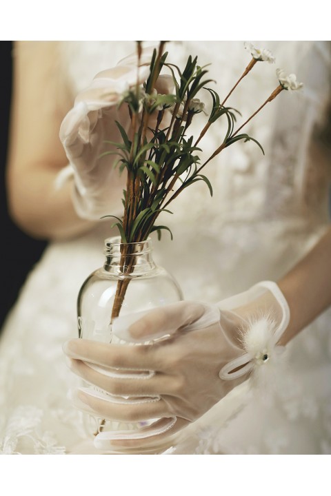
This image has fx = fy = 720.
How far does the white plush pom pom seen at (x=263, y=351) extend at its longest in cm? Roughly is fine. Answer in JSON. Answer: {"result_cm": 6}
Measured side to side, is the white plush pom pom seen at (x=263, y=351) larger than 1 cm? Answer in JSON. Answer: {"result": true}
Ignore everything else; how wide is the sheer white glove seen at (x=176, y=362) in cm? Roughly is fine. Answer in JSON. Answer: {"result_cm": 9}
4.2 cm wide hole, the clear glass vase pass or not
Answer in JSON. Answer: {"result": false}
Guess how far the clear glass vase is from the lens. (in cm) Roughly is fine. Answer in JSON. Answer: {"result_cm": 54}
What's the as-the-crow-flies distance from the sheer white glove seen at (x=176, y=362) to the clear glass vase seen at (x=121, y=299) in cm? Roughly is fine. Answer in JSON. Answer: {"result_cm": 6}
What distance separates the brown stem seen at (x=227, y=97) from the floral arrangement seen at (x=170, y=142) in cm? Roughly is fine. Answer in JSON. Answer: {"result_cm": 5}
